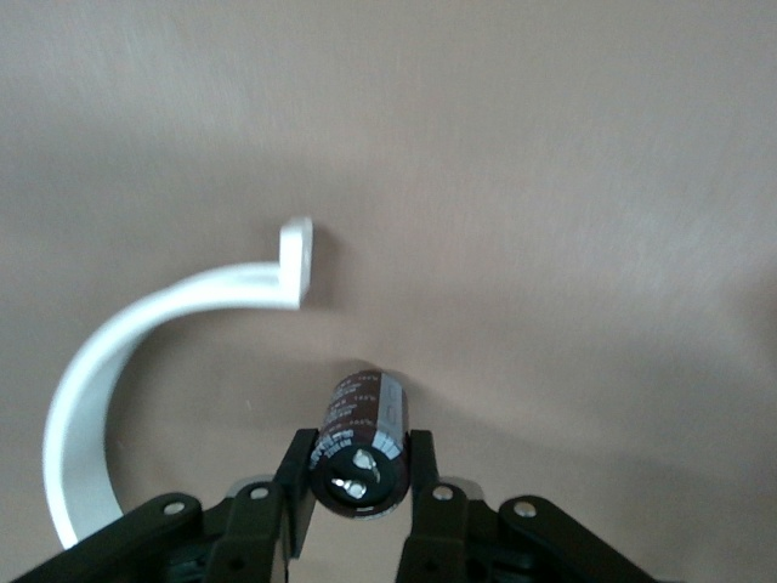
If the camera's axes are x right, y down, z forward, what are the coordinates of the capacitor relative to the camera, in millimetres?
(-8, 39, 128)
position of the white curved clip wrt camera, x right, y down, z forward, units millimetres?
(-103, 23, 159)
